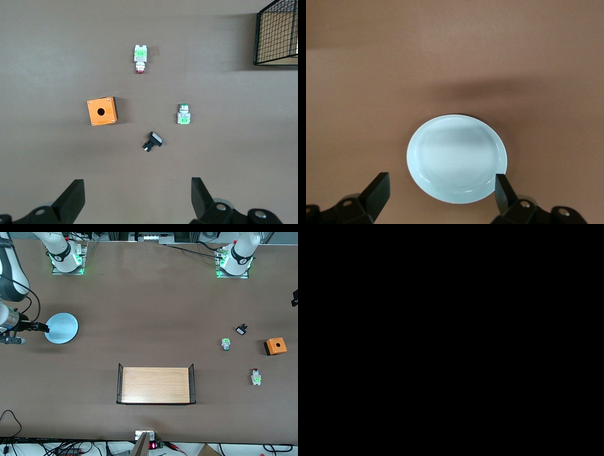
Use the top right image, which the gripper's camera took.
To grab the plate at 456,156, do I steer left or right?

Pretty sure it's right.

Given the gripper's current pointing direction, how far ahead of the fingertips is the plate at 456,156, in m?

Looks like 0.176 meters.

